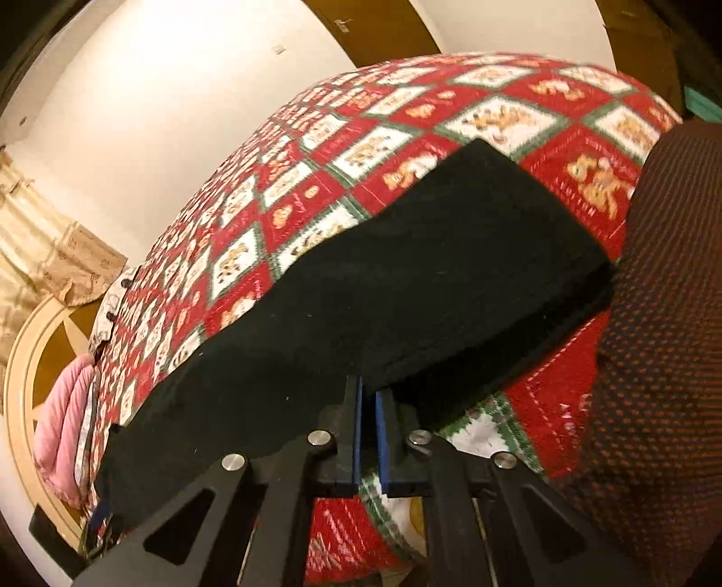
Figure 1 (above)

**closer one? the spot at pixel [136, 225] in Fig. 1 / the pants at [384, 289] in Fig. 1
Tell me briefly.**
The pants at [384, 289] in Fig. 1 is nearer.

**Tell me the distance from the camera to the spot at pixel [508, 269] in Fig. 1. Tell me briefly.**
Close to 11.5 centimetres.

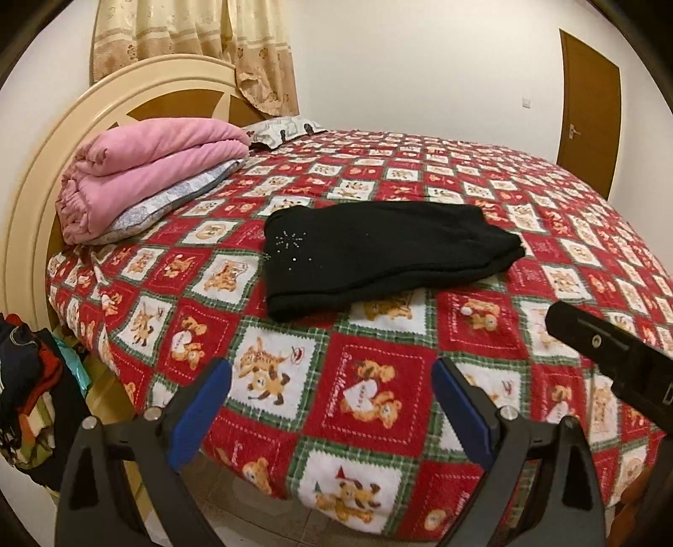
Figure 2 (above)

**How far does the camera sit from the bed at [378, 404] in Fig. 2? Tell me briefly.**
The bed at [378, 404] in Fig. 2 sits about 18.5 centimetres away.

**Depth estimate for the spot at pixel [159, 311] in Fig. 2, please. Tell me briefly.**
The depth is 27.3 centimetres.

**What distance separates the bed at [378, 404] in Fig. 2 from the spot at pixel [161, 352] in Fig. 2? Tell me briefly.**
Approximately 23.1 centimetres.

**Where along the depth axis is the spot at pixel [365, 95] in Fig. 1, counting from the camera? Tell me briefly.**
I'd say 40.3 centimetres.

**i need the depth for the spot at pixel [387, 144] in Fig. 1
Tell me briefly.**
It's about 24.4 centimetres away.

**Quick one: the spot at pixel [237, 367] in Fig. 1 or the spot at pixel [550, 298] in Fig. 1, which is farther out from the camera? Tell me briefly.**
That's the spot at pixel [237, 367] in Fig. 1.

